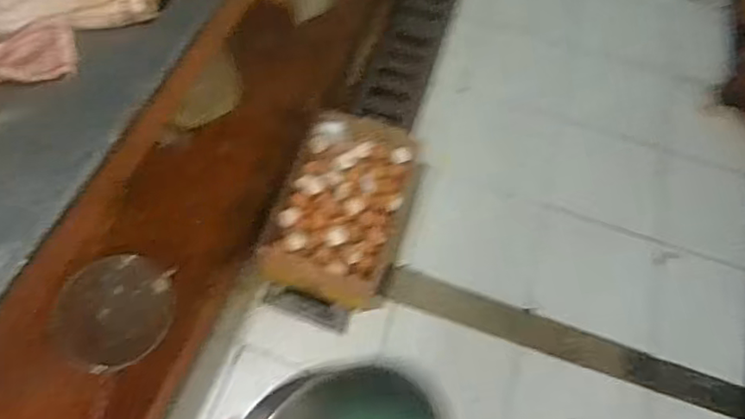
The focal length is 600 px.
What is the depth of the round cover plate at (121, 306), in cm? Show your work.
Edges: (54, 312), (175, 312)
Physical span ≈ 25.0 cm
Apparent span = 175 - 54 = 121 px
Distance = focal length × physical span / apparent span = 600 × 25.0 / 121 = 124.0 cm
